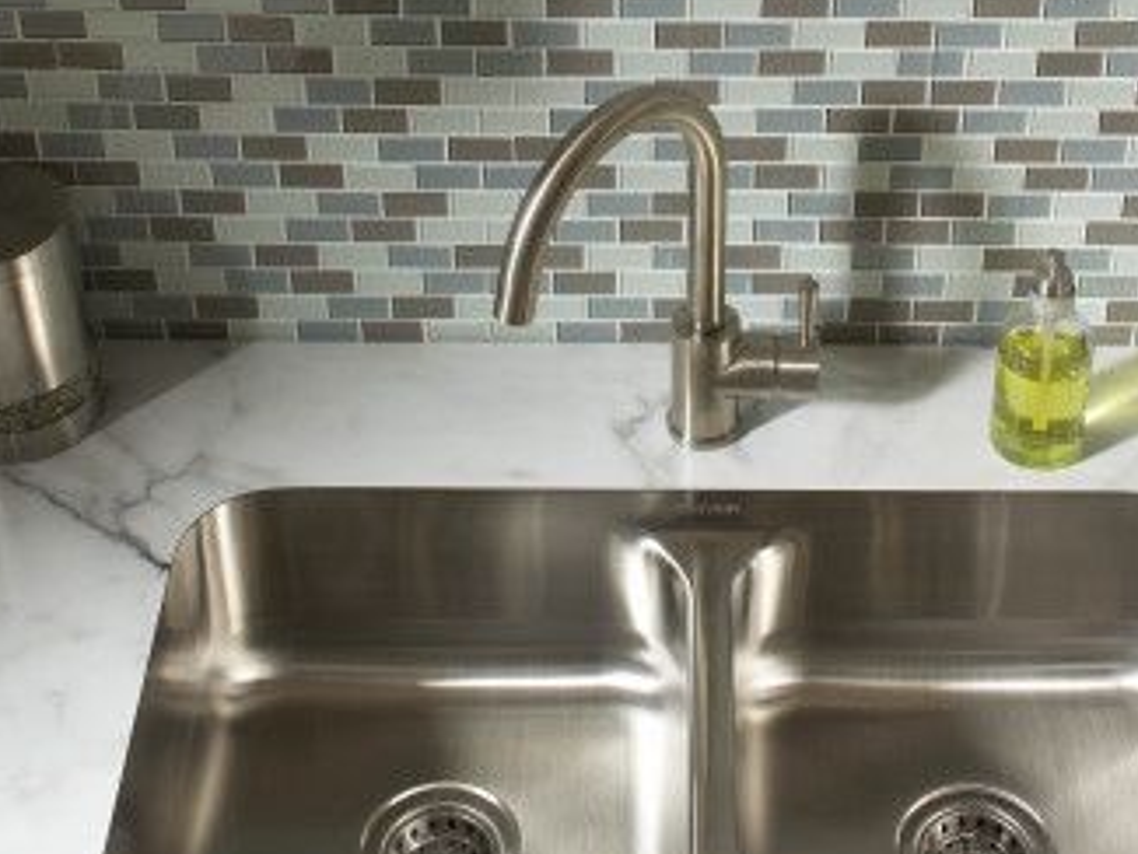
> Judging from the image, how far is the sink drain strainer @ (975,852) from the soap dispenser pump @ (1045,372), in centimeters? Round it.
Somewhere around 34 cm.
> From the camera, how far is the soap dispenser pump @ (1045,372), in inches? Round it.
That's 100 in.
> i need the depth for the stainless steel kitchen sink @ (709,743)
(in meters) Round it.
The camera is 2.43 m from the stainless steel kitchen sink @ (709,743).
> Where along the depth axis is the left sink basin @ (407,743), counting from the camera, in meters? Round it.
It's roughly 2.61 m from the lens.
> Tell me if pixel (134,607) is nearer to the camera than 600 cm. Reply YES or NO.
YES
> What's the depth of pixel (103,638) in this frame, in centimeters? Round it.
243 cm, roughly.
